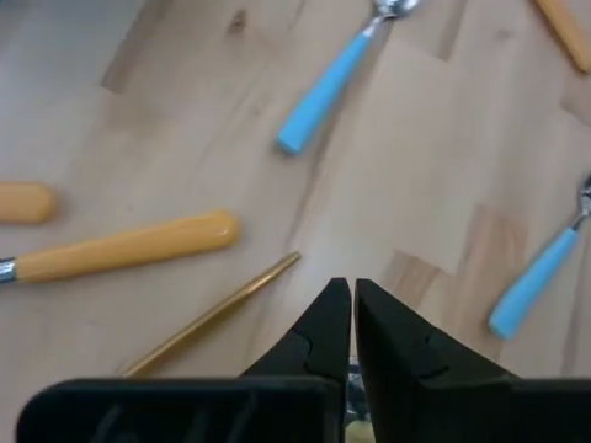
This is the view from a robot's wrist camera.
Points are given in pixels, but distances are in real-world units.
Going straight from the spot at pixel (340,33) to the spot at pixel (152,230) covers 158 mm.
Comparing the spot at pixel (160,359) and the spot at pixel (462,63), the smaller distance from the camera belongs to the spot at pixel (160,359).
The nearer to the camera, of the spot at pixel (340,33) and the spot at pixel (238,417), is the spot at pixel (238,417).
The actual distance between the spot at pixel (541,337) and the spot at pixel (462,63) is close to 181 mm.
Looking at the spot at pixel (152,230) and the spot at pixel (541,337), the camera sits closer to the spot at pixel (152,230).
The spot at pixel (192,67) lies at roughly 217 mm from the camera.
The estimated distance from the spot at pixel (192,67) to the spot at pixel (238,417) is 213 mm.
